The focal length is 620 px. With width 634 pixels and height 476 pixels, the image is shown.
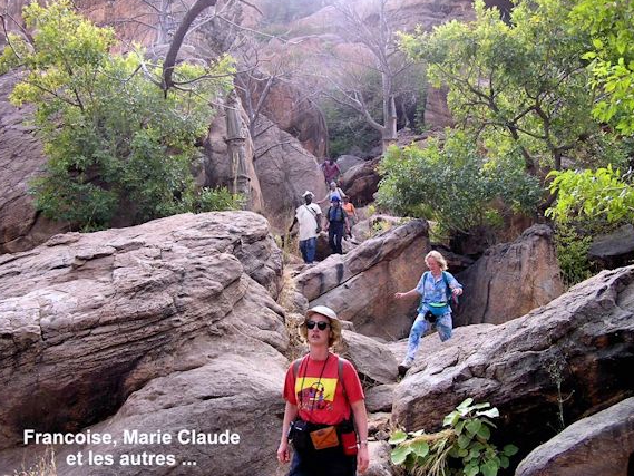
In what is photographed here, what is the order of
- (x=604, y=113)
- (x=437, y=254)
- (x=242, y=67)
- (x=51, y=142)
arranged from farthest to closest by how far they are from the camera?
(x=242, y=67)
(x=51, y=142)
(x=437, y=254)
(x=604, y=113)

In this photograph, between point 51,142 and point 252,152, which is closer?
point 51,142

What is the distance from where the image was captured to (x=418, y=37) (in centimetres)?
1325

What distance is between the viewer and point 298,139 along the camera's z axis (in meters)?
25.4

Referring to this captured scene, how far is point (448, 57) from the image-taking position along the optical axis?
42.3 feet

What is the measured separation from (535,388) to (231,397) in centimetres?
268

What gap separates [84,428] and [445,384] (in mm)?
3395

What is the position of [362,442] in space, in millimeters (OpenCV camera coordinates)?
(288, 1287, 3928)

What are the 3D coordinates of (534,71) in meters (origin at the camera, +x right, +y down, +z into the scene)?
(4.23, -3.23, 12.07)

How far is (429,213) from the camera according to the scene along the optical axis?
12.9m

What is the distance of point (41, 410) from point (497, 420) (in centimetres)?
414

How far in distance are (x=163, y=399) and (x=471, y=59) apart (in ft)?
32.8

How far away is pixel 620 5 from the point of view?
15.3 ft

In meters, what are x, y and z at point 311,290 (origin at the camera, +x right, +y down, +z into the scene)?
(-0.10, 0.98, 11.61)

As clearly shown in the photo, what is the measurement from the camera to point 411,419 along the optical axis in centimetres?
584

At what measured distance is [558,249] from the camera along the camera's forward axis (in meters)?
12.2

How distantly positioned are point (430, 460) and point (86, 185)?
7.57m

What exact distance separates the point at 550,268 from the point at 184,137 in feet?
23.6

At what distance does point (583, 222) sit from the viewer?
41.9 feet

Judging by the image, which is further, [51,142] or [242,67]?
[242,67]

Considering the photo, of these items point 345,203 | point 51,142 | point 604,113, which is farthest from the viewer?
point 345,203

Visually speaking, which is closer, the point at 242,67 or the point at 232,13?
the point at 232,13

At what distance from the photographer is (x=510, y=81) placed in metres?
12.3
